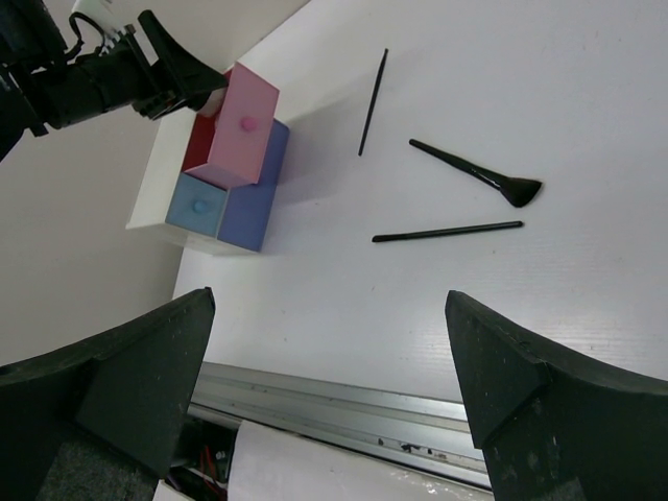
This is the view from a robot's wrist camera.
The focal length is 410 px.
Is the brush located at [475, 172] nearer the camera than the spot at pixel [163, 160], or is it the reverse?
the brush located at [475, 172]
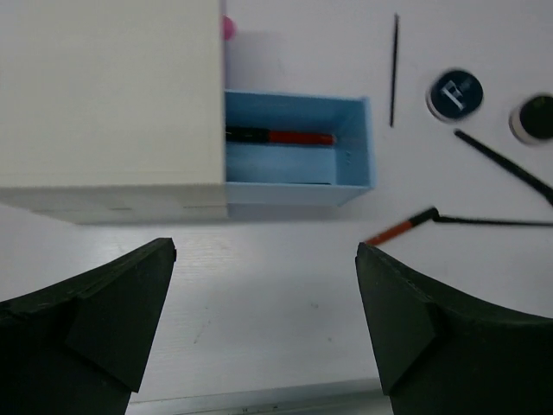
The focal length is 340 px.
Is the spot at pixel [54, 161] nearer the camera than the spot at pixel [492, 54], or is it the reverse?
the spot at pixel [54, 161]
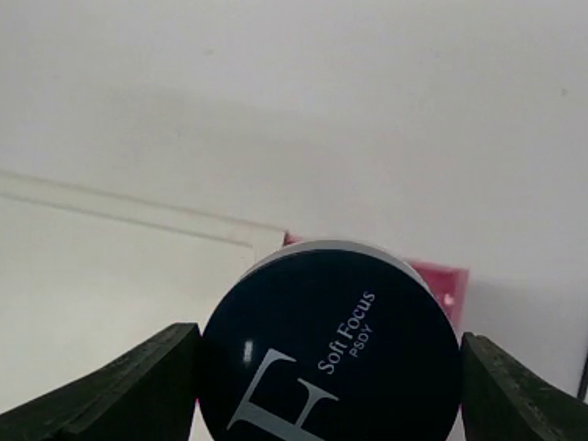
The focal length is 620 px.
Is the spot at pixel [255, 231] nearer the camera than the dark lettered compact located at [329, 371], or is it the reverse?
the dark lettered compact located at [329, 371]
